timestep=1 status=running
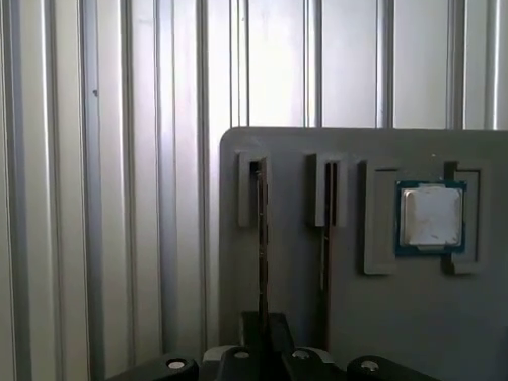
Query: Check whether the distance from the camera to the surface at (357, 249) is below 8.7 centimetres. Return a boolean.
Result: false
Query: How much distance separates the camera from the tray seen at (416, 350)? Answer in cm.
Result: About 21.6 centimetres from the camera.
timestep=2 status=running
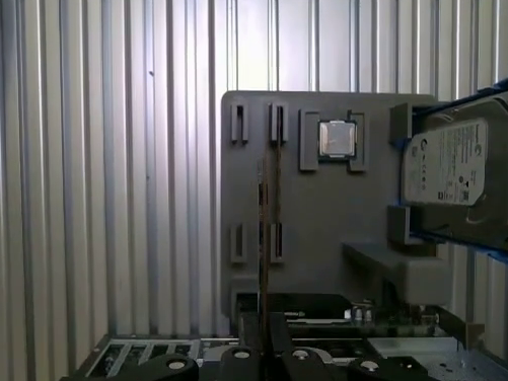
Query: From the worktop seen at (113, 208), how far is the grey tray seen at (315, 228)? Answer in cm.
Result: I get 19.3 centimetres.
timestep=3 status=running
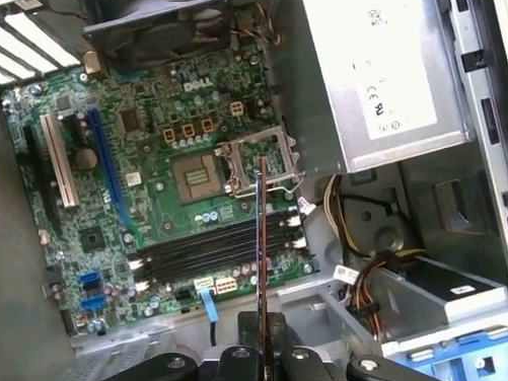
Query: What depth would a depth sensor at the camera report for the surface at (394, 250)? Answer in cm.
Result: Depth: 39.9 centimetres.
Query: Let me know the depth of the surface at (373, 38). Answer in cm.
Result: Somewhere near 24.3 centimetres.
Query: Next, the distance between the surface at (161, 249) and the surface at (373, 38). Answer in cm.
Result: approx 25.0 centimetres
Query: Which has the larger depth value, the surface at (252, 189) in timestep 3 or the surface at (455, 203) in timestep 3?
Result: The surface at (252, 189) in timestep 3 is more distant.
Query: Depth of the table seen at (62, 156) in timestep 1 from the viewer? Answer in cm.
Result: Maybe 20.6 centimetres.
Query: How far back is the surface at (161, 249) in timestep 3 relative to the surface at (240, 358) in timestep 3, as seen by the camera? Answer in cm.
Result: 26.0 centimetres farther.
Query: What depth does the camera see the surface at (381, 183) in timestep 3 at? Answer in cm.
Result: Maybe 40.1 centimetres.
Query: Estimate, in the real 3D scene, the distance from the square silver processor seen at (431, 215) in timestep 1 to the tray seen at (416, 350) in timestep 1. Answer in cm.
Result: My estimate is 7.5 centimetres.
